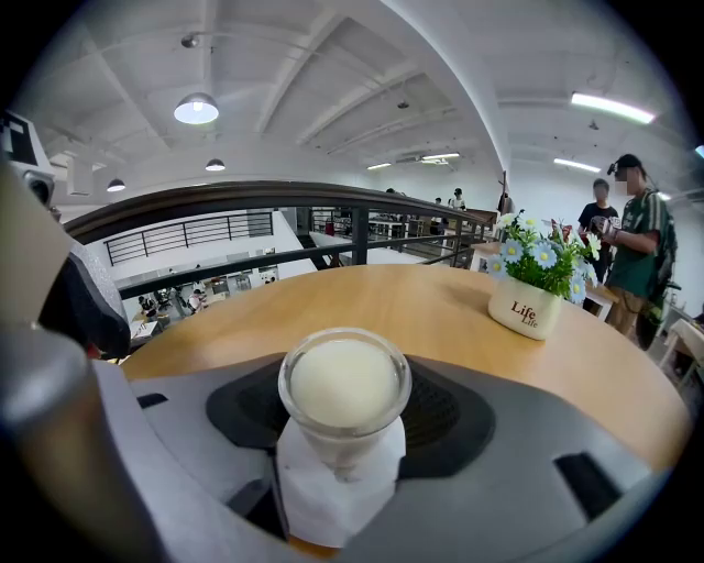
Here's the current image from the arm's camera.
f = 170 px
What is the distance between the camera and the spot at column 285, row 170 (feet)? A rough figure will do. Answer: Somewhere near 16 feet.
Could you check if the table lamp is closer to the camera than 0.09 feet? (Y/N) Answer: I don't see any table lamp in this image.
